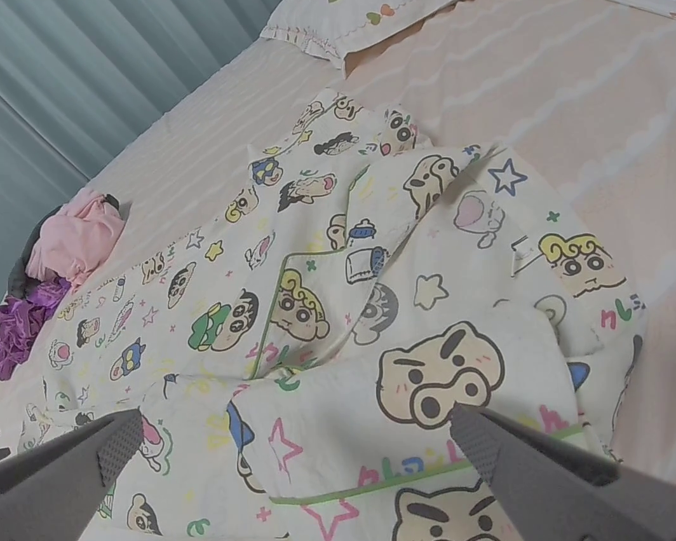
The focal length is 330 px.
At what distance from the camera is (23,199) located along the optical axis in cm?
129.2

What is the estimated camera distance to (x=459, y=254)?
190mm

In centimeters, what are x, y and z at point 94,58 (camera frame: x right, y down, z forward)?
(-107.9, -96.2, 105.6)

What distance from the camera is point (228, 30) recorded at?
4.008ft

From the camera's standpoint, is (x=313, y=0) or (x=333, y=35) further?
(x=313, y=0)

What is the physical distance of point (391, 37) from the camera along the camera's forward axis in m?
0.440

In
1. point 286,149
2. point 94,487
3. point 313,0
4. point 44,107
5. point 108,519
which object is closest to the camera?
point 94,487

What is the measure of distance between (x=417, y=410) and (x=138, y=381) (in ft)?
0.881

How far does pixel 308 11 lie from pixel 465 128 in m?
0.475

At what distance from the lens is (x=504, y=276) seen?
175mm

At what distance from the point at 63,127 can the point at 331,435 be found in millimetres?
1861

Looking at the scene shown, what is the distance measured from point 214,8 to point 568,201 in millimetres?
1618

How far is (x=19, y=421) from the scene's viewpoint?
13.52 inches

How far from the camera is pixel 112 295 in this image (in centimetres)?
38.4

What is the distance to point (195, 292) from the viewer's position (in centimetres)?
30.4

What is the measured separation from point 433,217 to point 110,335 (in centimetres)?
37.4

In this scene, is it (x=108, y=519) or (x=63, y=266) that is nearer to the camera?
(x=108, y=519)

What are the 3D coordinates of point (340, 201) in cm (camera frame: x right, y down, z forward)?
(0.3, -5.4, 25.7)

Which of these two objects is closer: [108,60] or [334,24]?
[334,24]

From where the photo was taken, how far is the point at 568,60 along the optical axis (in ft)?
0.821

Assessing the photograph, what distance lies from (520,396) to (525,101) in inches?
9.92

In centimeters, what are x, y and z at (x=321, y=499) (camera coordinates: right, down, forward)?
(-0.4, 9.4, 12.0)

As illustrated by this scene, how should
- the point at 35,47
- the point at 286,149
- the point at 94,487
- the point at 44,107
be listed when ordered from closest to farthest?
the point at 94,487, the point at 286,149, the point at 35,47, the point at 44,107
